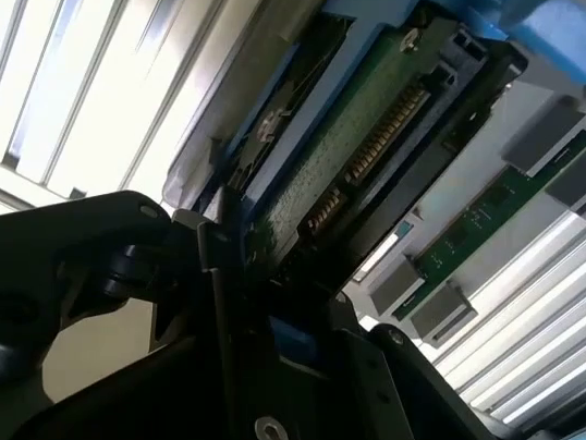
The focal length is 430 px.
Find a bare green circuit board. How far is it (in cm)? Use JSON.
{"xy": [512, 190], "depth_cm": 23.3}
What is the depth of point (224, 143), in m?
0.199
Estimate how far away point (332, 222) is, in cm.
10.7
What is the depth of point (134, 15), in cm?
20.7
